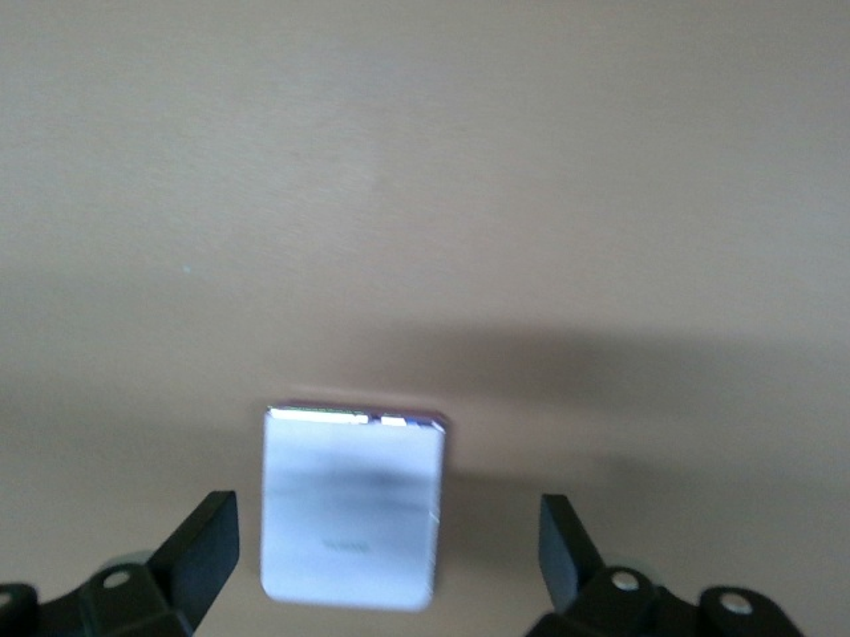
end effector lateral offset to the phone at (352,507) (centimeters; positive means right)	-2
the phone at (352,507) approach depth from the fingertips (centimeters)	5
